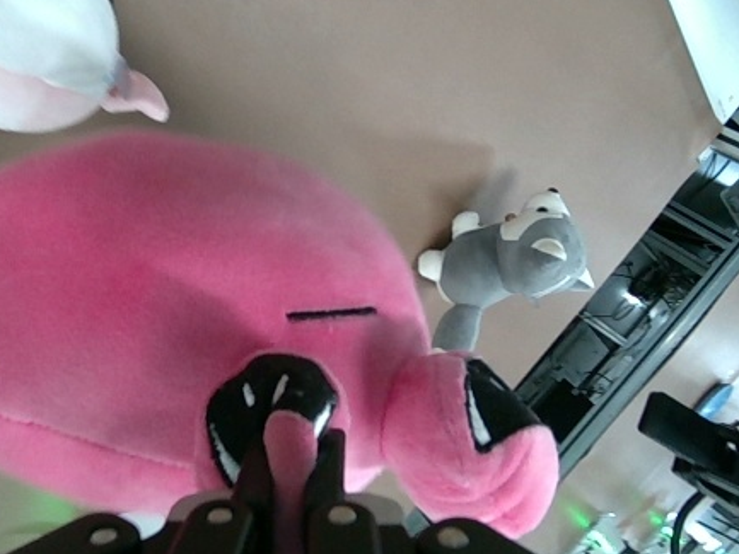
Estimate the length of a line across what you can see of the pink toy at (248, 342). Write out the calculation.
Physical size ≈ 12.0 cm
Edge pixels: (156, 510), (333, 189)
Apparent size = √((333 - 156)² + (510 - 189)²) = 367 px
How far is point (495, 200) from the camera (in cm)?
88.9
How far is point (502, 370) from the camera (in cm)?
111.5
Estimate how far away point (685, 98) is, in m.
1.028
